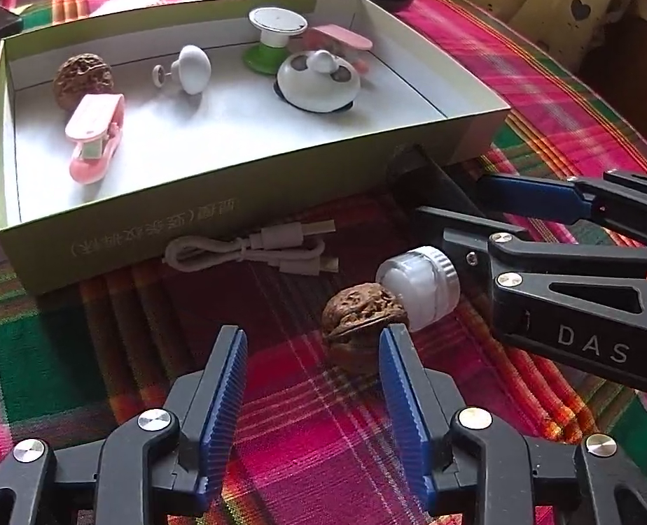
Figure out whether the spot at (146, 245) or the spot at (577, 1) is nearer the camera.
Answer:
the spot at (146, 245)
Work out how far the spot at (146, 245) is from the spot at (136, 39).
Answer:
around 0.148 m
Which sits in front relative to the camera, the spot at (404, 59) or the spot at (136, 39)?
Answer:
the spot at (136, 39)
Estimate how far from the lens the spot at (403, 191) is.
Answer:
around 0.182 m
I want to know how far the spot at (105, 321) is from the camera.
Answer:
around 0.132 m
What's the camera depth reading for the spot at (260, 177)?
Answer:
around 0.146 m
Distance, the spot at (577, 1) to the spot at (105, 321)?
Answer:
around 0.992 m
